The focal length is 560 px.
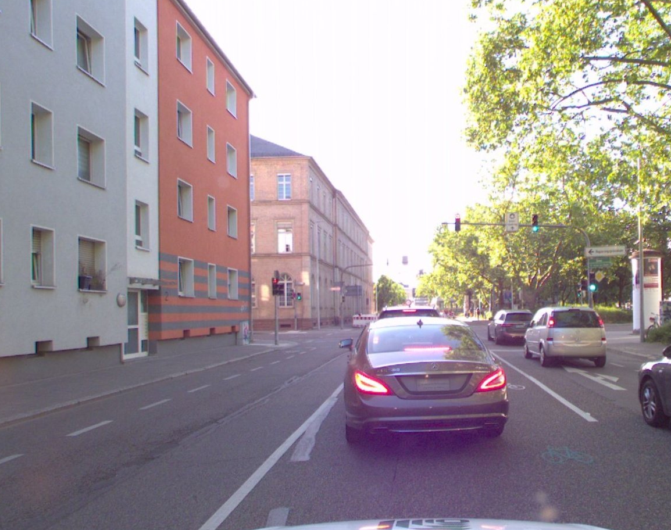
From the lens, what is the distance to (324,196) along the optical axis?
178 ft

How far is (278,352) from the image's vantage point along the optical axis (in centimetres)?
2249

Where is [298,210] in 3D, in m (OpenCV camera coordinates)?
(-2.55, -4.15, 46.00)

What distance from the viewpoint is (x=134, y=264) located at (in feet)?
58.5

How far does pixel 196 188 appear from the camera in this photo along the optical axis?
22547mm

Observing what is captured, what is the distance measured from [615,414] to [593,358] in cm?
711

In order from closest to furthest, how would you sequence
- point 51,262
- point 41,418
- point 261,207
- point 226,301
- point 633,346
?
point 41,418 < point 51,262 < point 633,346 < point 226,301 < point 261,207

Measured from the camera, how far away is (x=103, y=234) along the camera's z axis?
16.2 m

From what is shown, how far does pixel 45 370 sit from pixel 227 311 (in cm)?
1143

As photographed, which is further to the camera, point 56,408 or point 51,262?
point 51,262

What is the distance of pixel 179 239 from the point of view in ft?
68.9

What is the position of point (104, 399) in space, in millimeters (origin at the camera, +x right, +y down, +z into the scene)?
(-4275, 2567, 11333)

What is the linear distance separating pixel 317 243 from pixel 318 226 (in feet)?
14.1

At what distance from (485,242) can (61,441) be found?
160ft

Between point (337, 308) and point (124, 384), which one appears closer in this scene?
point (124, 384)

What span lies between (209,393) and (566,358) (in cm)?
890

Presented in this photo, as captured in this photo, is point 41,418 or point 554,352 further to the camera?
point 554,352

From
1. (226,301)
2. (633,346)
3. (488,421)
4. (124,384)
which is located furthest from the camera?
(226,301)

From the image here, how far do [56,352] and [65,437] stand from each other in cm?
715

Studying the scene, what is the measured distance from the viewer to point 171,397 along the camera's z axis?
11158 millimetres

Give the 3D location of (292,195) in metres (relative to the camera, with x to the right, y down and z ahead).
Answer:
(-3.04, -5.33, 46.21)

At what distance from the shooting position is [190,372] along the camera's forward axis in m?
15.4

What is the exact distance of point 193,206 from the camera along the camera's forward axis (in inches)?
877
